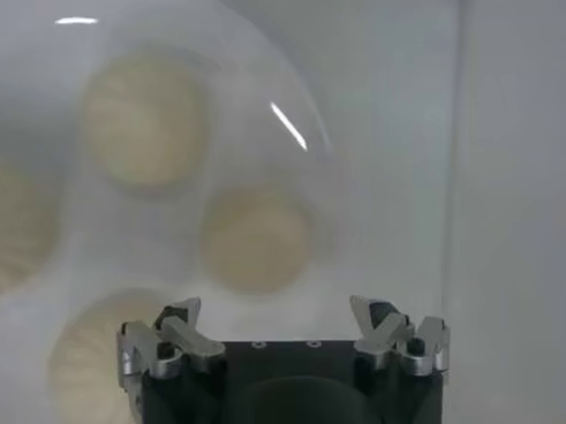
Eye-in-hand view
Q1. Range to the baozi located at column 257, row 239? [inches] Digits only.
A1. 11.5

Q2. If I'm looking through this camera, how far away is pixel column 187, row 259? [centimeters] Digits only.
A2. 26.7

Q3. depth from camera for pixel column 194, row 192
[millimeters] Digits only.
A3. 268

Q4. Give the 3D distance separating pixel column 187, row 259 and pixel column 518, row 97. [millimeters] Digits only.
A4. 330

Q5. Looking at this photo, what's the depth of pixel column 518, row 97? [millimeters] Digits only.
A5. 362

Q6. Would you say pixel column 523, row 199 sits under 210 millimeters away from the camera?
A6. no

